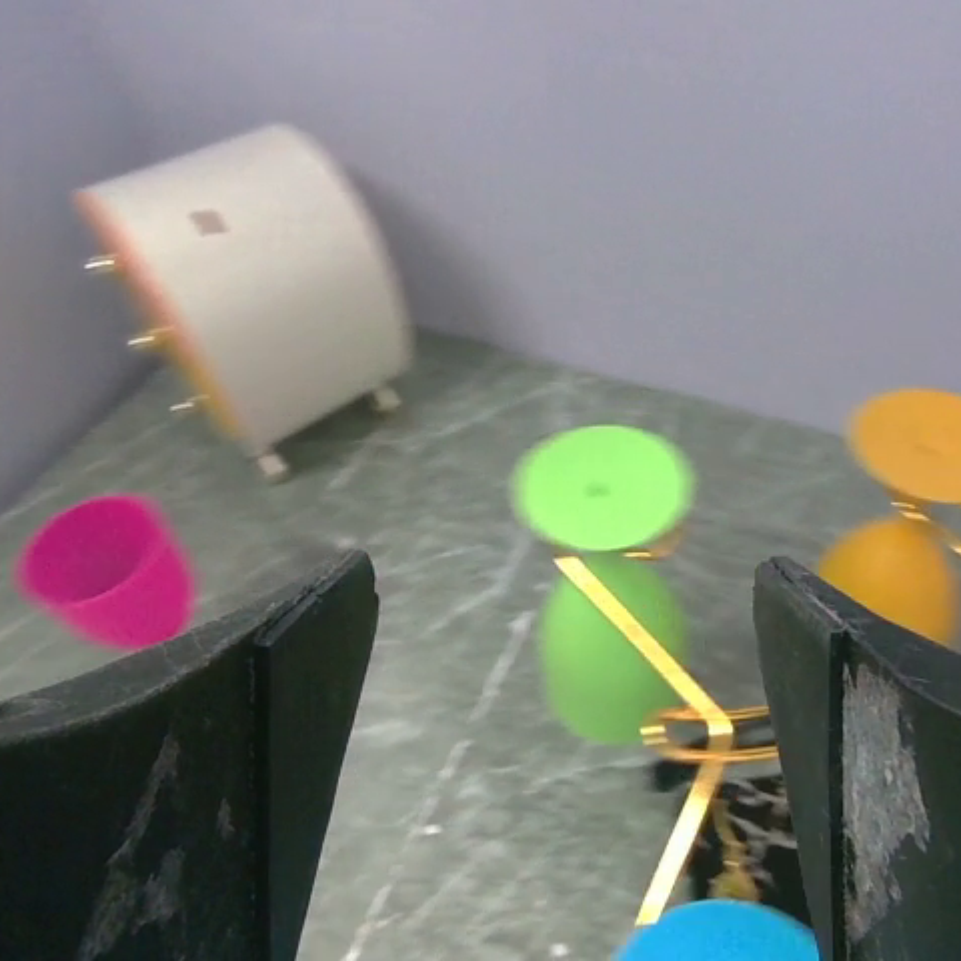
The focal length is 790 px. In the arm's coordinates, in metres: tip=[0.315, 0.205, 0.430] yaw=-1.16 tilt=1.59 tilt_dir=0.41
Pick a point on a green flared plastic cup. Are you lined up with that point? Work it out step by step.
Green flared plastic cup: at (603, 689)
Where the gripper would land if lowered straight down: (634, 959)
Gap right in the image ≈ -0.009 m
Gap up in the image ≈ 0.095 m
Image right, in the arm's axes = (cos(yaw), sin(yaw)) = (cos(-1.16), sin(-1.16)) = (0.399, -0.917)
Image up, in the arm's axes = (-sin(yaw), cos(yaw)) = (0.917, 0.399)
Move = gap right × image right + gap up × image up = -0.009 × (0.399, -0.917) + 0.095 × (0.917, 0.399) = (0.084, 0.046) m
Target = tip + move = (0.315, 0.205) + (0.084, 0.046) = (0.399, 0.251) m
Length of the move = √(0.084² + 0.046²) = 0.096 m
Lined up (within 0.02 m)? 0.096 ≥ 0.02, so no
